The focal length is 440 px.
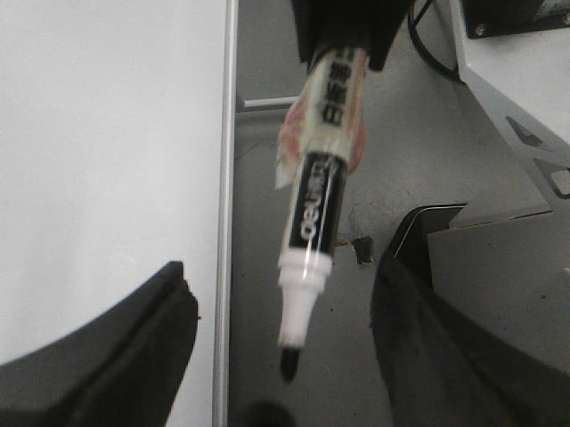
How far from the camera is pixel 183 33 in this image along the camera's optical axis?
17.96 inches

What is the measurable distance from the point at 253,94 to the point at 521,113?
917 millimetres

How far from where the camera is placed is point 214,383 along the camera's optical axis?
413 mm

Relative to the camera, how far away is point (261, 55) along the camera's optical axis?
1285 mm

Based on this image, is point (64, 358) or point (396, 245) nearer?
point (64, 358)

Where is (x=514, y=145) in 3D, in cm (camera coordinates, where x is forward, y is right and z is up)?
(46.3, 24.0, 5.1)

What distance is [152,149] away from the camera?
401 mm

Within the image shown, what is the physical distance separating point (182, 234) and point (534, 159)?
0.37 metres

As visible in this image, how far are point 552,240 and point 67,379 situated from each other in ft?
1.92

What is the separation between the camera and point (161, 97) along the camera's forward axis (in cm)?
42.0

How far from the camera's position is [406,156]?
3.841 feet

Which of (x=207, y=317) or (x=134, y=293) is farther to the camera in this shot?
(x=207, y=317)

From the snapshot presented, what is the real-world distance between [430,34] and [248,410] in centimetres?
112.4

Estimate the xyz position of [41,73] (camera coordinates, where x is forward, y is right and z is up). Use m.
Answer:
(0.334, -0.185, 0.091)

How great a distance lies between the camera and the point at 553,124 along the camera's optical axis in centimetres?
40.6

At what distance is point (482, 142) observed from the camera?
1.15 m

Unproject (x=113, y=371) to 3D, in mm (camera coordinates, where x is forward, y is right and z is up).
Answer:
(72, -28, -29)

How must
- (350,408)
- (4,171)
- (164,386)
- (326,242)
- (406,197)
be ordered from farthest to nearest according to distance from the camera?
(406,197)
(350,408)
(4,171)
(326,242)
(164,386)

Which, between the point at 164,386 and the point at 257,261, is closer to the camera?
the point at 164,386

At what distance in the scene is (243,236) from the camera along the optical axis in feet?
3.82

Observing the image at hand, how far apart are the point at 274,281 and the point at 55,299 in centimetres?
83.3

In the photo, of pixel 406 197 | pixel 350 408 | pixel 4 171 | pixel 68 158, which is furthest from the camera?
pixel 406 197

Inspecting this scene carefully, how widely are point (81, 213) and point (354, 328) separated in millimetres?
854
